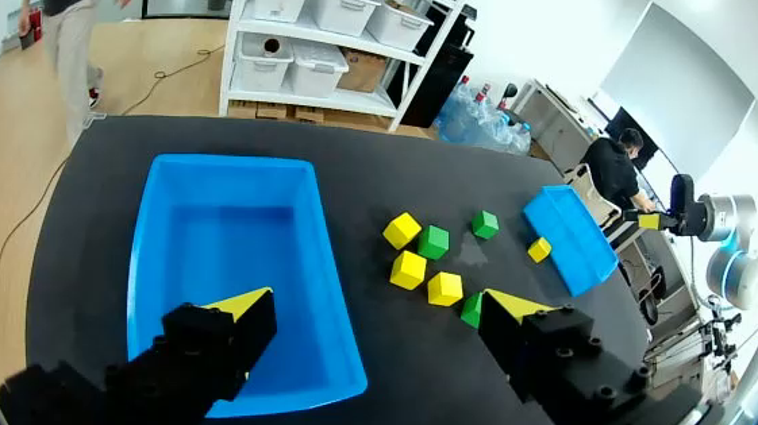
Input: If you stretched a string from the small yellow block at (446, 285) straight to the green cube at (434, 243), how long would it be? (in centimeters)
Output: Close to 5.8 cm.
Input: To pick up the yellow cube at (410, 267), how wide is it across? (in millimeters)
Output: Looks like 37 mm.
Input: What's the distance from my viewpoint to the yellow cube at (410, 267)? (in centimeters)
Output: Approximately 30.6 cm.
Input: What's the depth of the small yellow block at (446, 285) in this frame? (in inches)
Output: Roughly 12.2 in from the viewpoint.
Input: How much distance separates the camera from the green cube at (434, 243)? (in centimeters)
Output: Close to 34.6 cm.
